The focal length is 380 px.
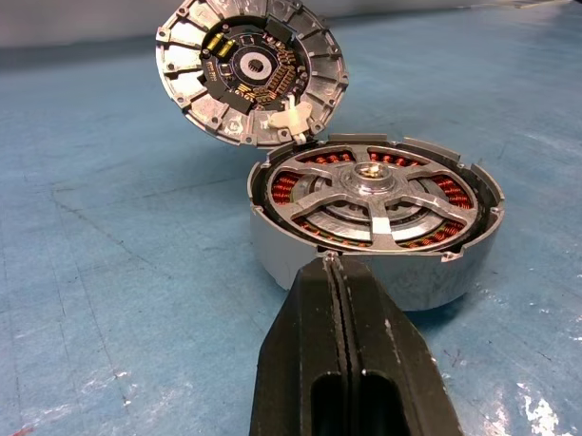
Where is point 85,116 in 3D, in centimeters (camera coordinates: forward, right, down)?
(28.9, -15.9, -7.9)

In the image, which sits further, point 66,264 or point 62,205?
point 62,205

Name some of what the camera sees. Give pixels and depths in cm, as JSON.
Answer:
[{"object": "spoked rotor", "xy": [372, 192], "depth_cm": 14.0}]

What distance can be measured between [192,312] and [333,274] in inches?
2.68

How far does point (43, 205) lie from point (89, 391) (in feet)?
0.388

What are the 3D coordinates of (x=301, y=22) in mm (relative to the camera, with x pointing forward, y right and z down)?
(184, 6, -97)

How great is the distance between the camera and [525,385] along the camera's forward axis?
11.3 centimetres

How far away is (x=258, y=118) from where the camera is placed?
0.173m

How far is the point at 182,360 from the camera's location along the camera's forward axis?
0.118m

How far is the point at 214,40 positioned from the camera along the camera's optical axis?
177mm

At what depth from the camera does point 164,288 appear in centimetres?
14.3

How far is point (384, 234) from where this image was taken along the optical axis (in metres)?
0.121

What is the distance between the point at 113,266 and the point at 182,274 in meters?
0.028

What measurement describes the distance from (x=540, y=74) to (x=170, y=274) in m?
0.389

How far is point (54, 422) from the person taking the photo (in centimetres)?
10.3

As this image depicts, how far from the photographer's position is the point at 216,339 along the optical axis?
0.409 feet

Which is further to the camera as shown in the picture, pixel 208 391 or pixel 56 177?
pixel 56 177

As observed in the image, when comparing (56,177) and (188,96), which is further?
(56,177)
